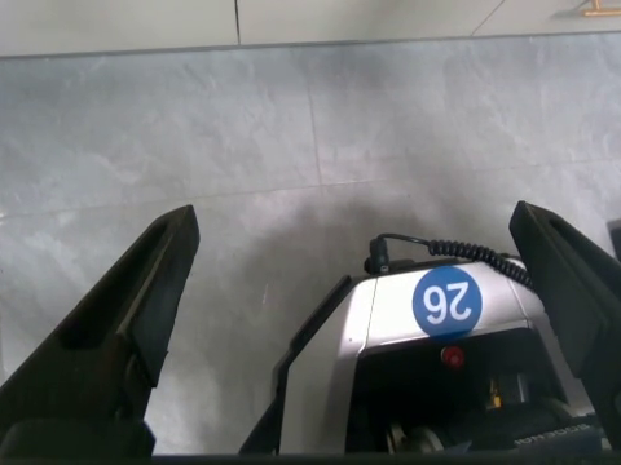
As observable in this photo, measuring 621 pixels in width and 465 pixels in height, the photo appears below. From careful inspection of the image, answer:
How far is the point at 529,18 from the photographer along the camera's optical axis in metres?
0.673

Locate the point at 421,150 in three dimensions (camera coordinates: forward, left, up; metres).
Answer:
(0.791, -0.209, 0.155)

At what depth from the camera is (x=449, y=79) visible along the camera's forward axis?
774 millimetres

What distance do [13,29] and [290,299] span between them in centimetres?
54.0

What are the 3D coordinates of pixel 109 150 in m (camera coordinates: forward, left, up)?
(0.710, 0.335, 0.136)

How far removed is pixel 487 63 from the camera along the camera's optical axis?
2.567ft

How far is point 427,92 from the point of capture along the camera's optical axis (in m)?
0.770

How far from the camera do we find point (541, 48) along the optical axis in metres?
0.799

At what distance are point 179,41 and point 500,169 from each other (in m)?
0.621

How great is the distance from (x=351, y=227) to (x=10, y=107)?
589 mm

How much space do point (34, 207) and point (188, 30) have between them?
0.397m

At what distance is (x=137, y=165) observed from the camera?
0.717 metres

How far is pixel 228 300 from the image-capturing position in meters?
0.735

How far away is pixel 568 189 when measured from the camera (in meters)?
0.846

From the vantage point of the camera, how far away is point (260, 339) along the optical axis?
0.740 m

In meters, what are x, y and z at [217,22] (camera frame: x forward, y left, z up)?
(0.563, 0.123, 0.279)

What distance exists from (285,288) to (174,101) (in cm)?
37.1

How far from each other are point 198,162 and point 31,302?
35.9 centimetres
